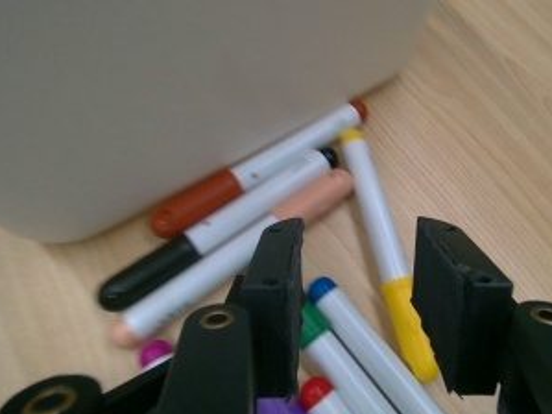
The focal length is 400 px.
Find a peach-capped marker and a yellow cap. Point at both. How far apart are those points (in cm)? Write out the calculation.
Peach-capped marker: pixel (178, 294), depth ≈ 17.7 cm
Yellow cap: pixel (396, 291), depth ≈ 18.9 cm
Gap in the image plane ≈ 9.8 cm
Depth gap = 18.9 - 17.7 = 1.2 cm
Straight-line distance = sqrt(gap in the image plane^2 + depth gap^2) = sqrt(9.8^2 + 1.2^2) = 9.9 cm
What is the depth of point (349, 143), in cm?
22.0
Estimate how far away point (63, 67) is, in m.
0.108
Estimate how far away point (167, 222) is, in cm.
19.0
